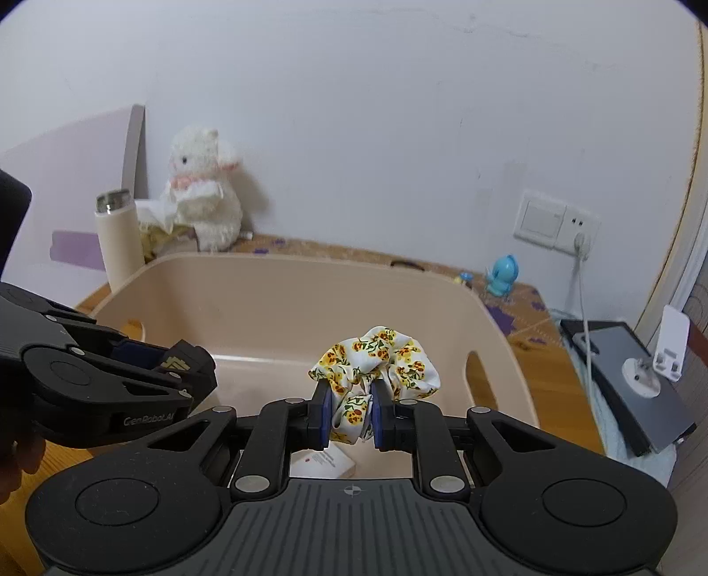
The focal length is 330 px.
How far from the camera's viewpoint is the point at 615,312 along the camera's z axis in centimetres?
57.9

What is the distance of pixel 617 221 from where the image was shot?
48.0 centimetres

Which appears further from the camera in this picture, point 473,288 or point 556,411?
point 473,288

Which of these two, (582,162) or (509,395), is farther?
(582,162)

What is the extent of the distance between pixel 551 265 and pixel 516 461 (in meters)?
0.628

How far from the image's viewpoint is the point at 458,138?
48.2cm

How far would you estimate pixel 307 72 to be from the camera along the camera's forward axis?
46.0 cm

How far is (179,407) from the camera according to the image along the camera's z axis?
0.131m

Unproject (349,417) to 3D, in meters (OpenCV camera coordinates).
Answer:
(-0.002, 0.042, 0.127)

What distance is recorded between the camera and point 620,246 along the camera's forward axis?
19.83 inches

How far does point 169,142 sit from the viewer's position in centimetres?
56.2

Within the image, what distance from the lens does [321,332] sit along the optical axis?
1.074 feet

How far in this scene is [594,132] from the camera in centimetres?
40.9

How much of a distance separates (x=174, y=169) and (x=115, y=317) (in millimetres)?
387

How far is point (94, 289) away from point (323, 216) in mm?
631

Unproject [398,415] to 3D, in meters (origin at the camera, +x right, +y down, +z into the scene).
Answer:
(0.014, 0.033, 0.100)

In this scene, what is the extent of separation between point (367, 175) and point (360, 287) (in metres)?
0.329

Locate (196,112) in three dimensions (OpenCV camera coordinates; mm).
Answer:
(-317, -397, 521)

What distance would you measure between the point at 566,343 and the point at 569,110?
1.402ft

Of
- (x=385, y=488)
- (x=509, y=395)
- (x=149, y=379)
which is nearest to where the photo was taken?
(x=385, y=488)

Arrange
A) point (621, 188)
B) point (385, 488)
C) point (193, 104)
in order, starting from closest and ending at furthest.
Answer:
1. point (385, 488)
2. point (621, 188)
3. point (193, 104)

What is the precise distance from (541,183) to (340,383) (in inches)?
21.78

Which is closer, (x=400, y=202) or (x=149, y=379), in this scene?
(x=149, y=379)
